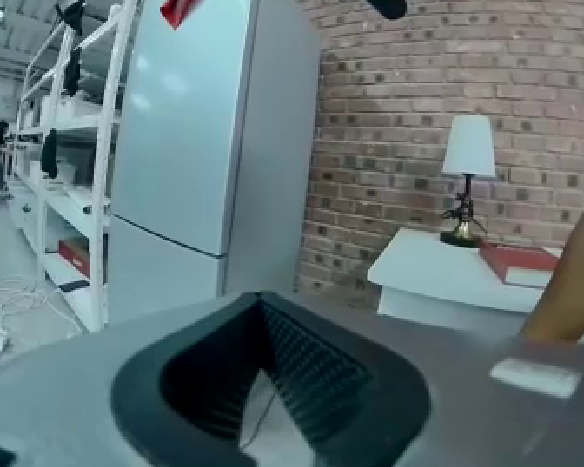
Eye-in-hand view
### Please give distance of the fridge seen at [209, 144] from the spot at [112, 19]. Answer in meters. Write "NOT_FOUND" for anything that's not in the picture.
Roughly 0.811 meters in a straight line.

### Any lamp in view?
Yep.

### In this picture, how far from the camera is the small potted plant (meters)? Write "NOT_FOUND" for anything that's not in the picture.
NOT_FOUND

